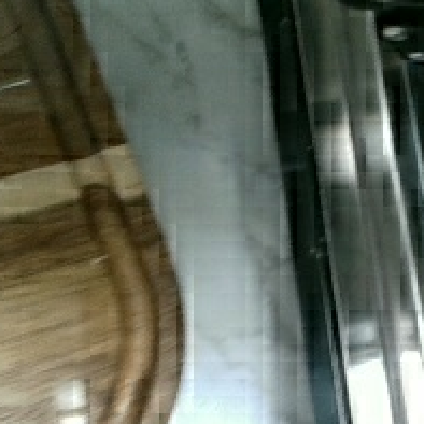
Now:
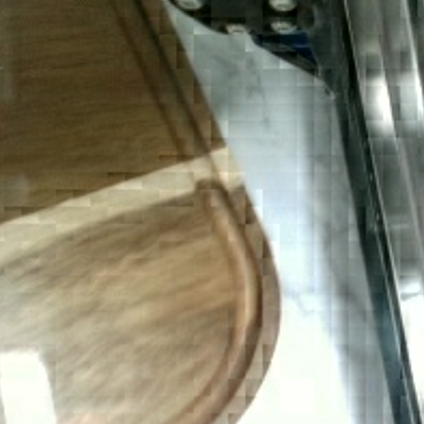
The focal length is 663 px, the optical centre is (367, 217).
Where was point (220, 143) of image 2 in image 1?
[119, 139]
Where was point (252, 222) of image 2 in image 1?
[154, 243]
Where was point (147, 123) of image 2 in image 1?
[16, 109]
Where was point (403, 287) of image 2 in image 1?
[352, 337]
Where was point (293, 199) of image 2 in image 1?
[226, 218]
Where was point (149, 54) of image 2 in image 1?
[29, 22]
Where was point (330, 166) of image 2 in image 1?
[277, 181]
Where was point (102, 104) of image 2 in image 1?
out of view
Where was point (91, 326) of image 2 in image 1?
out of view
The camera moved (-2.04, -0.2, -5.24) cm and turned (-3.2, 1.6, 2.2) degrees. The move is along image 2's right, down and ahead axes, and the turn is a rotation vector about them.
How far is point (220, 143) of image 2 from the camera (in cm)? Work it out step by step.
Match in image 1: (119, 139)
Lens distortion: small
With the camera's turn undone = (119, 139) rotated by (3.2, -1.6, -2.2) degrees = (92, 110)
Disparity in x = 92 - 220 = -128 px
Pixels from centre = 92 - 367 = -275 px
Depth = (focal length * move right - pixels from centre * move ahead) / disparity = (663 * (-2.04) - (-275) * (-5.24)) / (-128) = (-1352.52 - 1441) / (-128) = -2793.52 / (-128) = 21.8 cm
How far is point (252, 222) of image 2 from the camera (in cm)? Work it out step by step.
Match in image 1: (154, 243)
Lens distortion: small
With the camera's turn undone = (154, 243) rotated by (3.2, -1.6, -2.2) degrees = (134, 215)
Disparity in x = 134 - 252 = -118 px
Pixels from centre = 134 - 367 = -233 px
Depth = (focal length * move right - pixels from centre * move ahead) / disparity = (663 * (-2.04) - (-233) * (-5.24)) / (-118) = (-1352.52 - 1220.92) / (-118) = -2573.44 / (-118) = 21.8 cm
